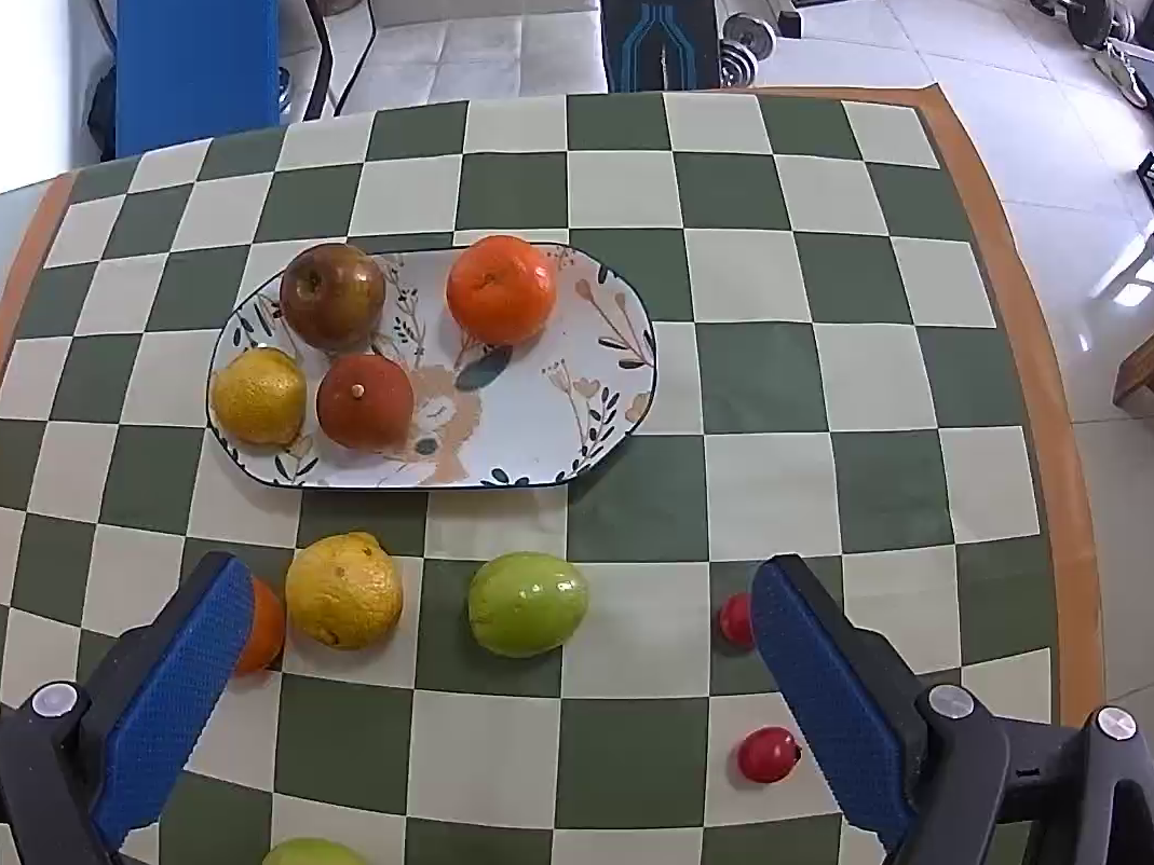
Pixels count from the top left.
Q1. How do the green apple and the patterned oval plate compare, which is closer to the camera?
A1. The green apple.

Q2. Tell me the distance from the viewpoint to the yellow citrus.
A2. 295 millimetres.

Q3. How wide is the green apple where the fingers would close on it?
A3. 57 millimetres.

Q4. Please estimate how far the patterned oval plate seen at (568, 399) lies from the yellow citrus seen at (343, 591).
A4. 164 millimetres.

